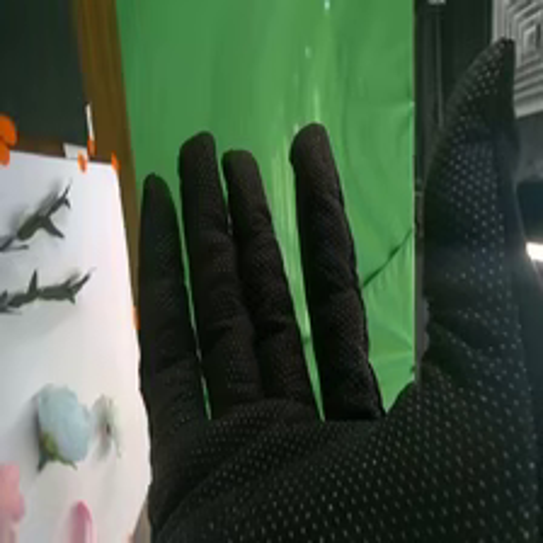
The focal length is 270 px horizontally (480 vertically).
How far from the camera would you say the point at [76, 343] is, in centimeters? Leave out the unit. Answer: 30
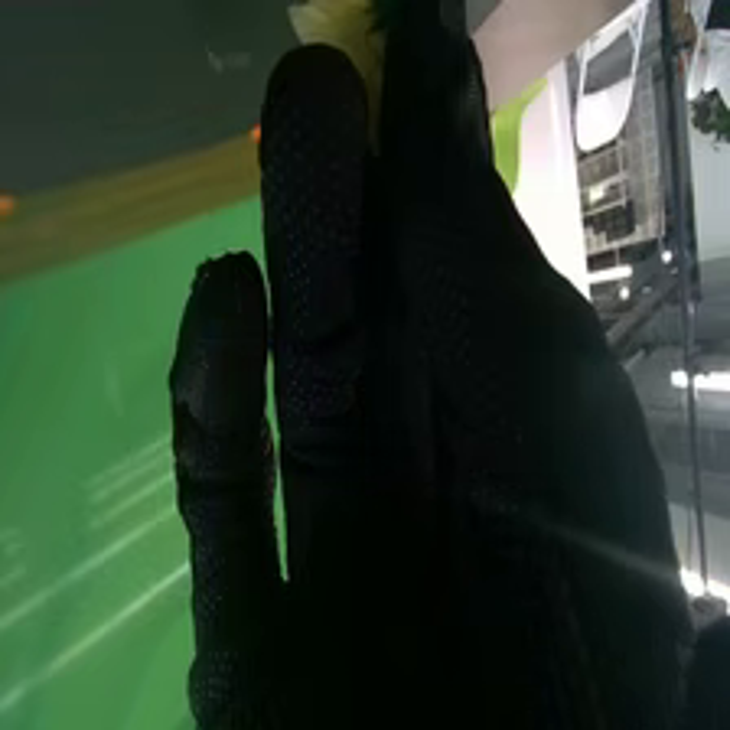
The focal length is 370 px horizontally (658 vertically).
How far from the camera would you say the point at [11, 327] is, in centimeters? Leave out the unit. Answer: 31
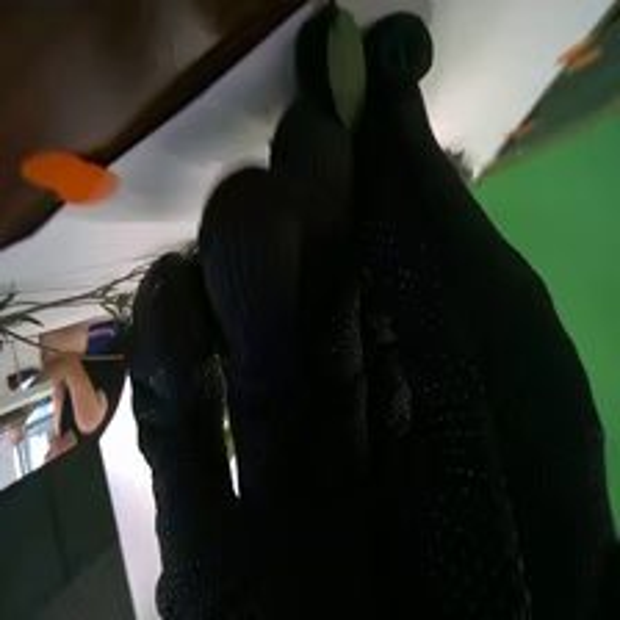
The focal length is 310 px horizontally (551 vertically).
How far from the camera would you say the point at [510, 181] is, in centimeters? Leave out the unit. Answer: 48
